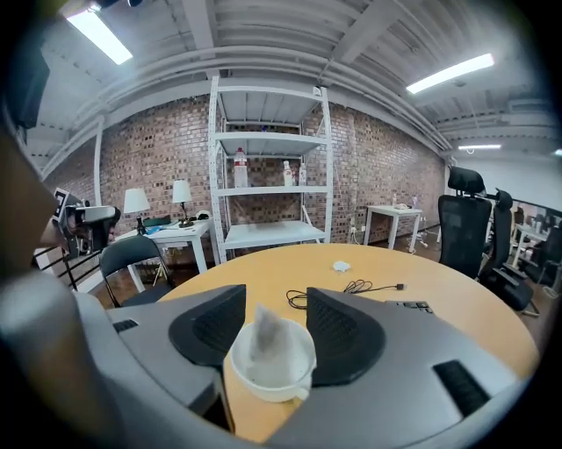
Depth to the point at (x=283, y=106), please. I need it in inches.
39.8
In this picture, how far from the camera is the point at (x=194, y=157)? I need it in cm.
133.4
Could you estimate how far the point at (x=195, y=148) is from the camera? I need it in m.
1.310
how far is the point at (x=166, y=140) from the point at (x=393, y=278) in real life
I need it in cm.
231.7
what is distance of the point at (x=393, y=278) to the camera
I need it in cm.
31.6
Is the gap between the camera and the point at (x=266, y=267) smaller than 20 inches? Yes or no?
yes
